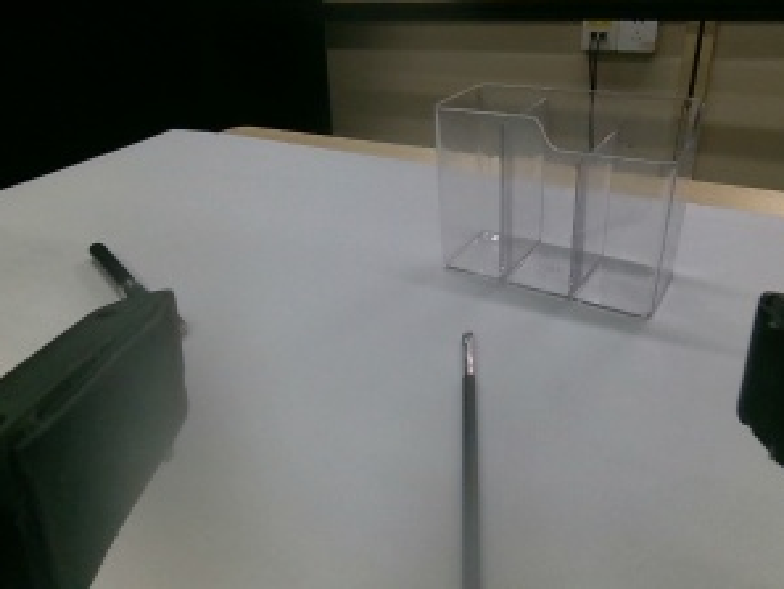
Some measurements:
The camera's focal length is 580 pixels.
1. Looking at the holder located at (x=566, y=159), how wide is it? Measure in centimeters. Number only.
12.7
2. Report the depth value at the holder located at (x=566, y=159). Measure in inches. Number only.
11.0
